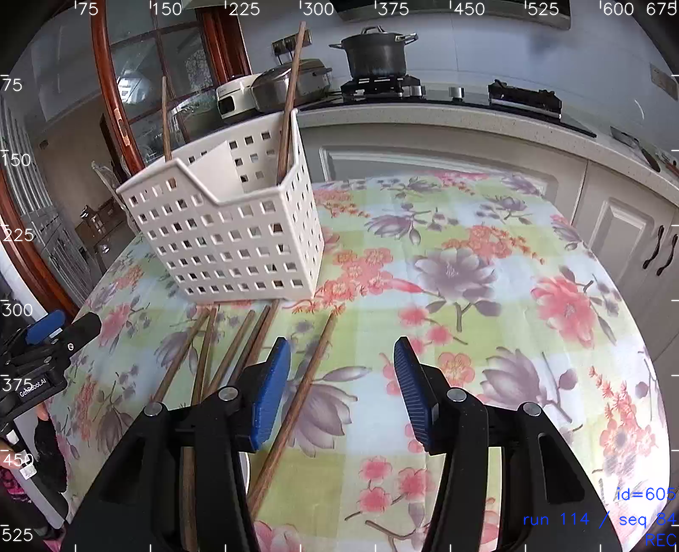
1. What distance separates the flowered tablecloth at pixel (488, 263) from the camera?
225 millimeters
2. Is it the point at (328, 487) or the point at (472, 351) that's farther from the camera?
the point at (472, 351)
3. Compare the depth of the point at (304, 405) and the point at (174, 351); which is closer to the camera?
the point at (304, 405)
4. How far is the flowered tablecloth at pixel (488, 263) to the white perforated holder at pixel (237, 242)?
224 millimeters
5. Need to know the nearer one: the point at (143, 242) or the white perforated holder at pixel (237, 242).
the white perforated holder at pixel (237, 242)
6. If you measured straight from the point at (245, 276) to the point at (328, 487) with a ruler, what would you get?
171 millimeters
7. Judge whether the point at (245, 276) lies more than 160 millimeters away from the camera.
yes
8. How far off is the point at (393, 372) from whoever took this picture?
168 millimeters
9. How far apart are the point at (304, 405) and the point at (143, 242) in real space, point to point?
489 millimeters
